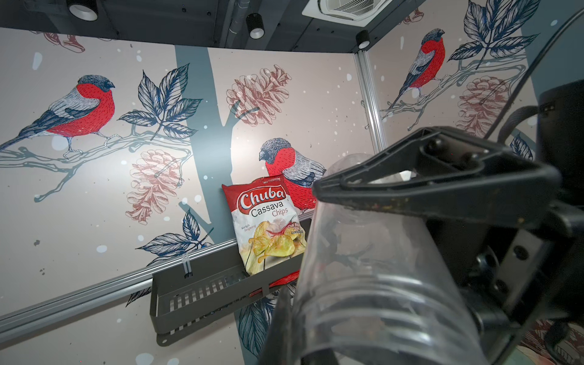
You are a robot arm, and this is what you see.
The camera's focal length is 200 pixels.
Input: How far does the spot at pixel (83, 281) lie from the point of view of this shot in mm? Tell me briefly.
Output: Looks like 421 millimetres.
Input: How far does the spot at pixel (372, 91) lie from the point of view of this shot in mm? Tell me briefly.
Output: Looks like 816 millimetres.
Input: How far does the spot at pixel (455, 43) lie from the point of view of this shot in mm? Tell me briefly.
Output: Looks like 567 millimetres.
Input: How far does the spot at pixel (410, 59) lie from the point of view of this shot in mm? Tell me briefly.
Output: Looks like 677 millimetres.
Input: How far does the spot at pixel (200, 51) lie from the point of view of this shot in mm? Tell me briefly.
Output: Looks like 587 millimetres.
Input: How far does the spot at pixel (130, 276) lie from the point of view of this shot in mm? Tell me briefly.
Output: Looks like 429 millimetres.
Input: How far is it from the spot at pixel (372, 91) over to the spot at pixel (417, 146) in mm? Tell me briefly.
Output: Somewhere around 816 millimetres.
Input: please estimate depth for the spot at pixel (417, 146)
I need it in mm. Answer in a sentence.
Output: It's roughly 105 millimetres from the lens.
